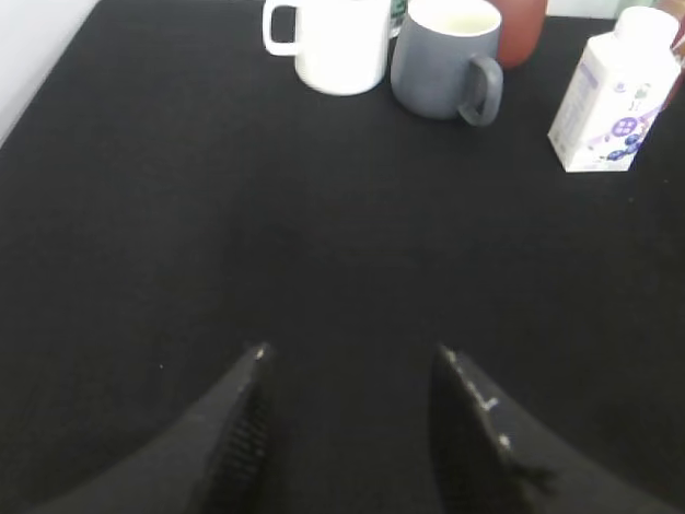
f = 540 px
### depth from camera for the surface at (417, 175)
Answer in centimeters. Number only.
42.9

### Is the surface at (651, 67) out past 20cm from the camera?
yes

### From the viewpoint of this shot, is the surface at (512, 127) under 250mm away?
no

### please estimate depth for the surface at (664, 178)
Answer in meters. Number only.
0.445

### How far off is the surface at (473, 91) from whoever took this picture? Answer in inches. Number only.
17.7

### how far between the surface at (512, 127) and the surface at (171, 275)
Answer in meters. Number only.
0.319

